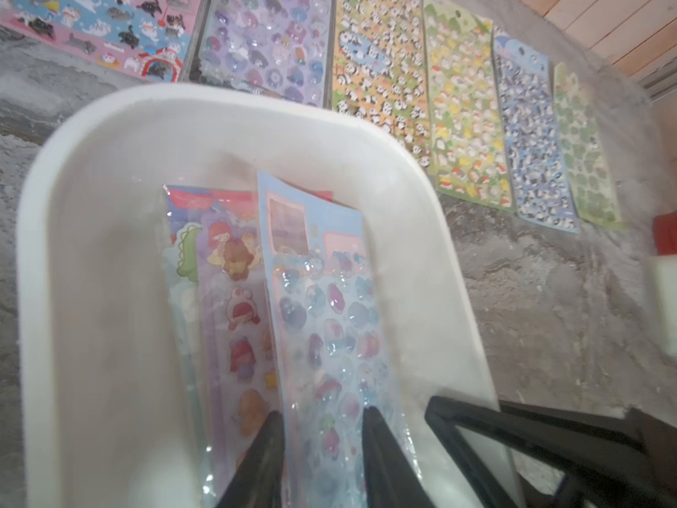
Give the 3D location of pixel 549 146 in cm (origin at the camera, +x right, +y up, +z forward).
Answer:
(23.9, 11.5, 34.0)

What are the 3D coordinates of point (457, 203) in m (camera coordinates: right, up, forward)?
(0.102, 0.041, 0.253)

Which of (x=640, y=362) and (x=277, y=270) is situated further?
(x=640, y=362)

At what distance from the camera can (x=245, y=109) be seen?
0.111 meters

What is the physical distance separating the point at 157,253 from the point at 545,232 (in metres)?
0.338

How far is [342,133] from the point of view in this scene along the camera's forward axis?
13.6cm

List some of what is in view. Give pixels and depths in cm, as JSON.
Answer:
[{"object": "purple sheet", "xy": [232, 286], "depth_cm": 13.4}, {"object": "blue sheet", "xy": [321, 307], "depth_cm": 14.5}, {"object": "green dinosaur", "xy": [185, 257], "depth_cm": 12.8}]

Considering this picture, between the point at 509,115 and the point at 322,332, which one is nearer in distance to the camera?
the point at 322,332

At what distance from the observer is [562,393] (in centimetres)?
25.2

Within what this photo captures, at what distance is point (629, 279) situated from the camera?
0.347m

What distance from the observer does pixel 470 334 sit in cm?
13.6

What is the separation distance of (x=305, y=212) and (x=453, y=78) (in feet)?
0.775

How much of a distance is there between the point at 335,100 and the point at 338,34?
0.202 feet

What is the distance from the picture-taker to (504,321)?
24.4 centimetres

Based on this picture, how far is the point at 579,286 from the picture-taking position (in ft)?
0.990

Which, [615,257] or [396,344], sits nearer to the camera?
[396,344]

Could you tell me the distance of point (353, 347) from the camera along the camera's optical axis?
15.2 centimetres

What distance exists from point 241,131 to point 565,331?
319mm
